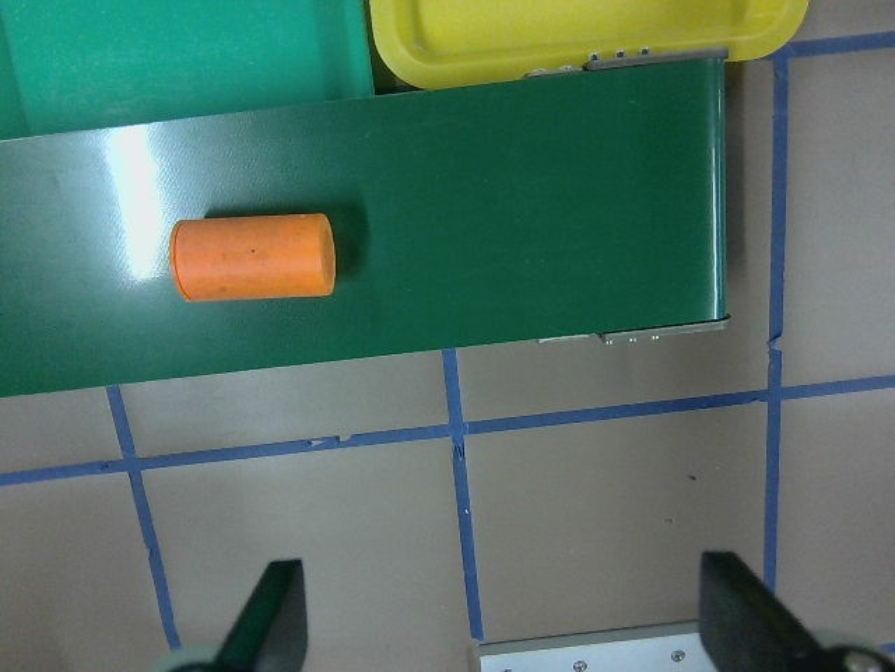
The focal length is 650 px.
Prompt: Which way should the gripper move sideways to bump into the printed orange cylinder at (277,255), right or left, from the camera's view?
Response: Left

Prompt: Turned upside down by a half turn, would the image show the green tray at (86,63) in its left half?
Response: No

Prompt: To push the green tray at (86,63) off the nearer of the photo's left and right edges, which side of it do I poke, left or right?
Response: Right

